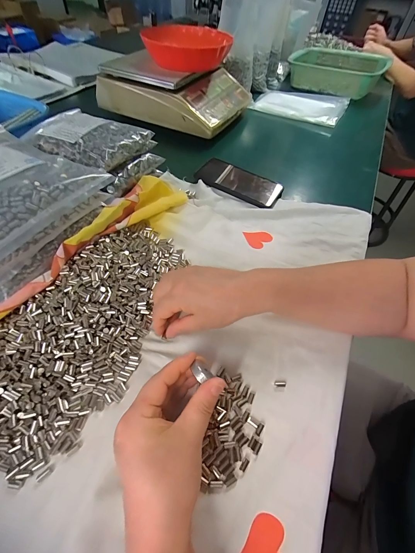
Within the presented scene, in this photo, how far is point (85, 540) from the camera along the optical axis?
19.8cm

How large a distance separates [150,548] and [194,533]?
0.216ft

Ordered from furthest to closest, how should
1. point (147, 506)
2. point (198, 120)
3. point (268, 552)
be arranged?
point (198, 120), point (268, 552), point (147, 506)

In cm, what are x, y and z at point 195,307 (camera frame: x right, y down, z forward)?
(-1.2, 3.2, 26.4)

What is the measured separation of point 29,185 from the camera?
297 millimetres

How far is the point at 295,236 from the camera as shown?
420 millimetres

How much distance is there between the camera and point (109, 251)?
1.192ft

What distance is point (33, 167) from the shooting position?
32.2 centimetres

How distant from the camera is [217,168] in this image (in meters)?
0.525

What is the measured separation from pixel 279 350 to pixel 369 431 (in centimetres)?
22.6

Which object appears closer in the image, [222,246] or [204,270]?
[204,270]

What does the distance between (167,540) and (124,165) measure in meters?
0.449

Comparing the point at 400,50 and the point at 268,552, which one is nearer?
the point at 268,552

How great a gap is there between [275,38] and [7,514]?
4.001 ft

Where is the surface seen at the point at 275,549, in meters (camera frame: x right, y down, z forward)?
(0.053, 0.211, 0.199)

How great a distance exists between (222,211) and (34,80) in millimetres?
785

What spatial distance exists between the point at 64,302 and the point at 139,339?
97mm

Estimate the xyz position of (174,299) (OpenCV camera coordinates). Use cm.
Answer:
(-3.3, 2.3, 26.1)

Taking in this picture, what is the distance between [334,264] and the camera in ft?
1.022

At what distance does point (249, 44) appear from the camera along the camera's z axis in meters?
0.843

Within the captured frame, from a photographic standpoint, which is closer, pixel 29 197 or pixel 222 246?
pixel 29 197

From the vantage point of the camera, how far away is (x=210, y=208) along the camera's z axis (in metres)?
0.440

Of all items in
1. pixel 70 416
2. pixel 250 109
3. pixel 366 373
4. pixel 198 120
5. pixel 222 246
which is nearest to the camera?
pixel 70 416
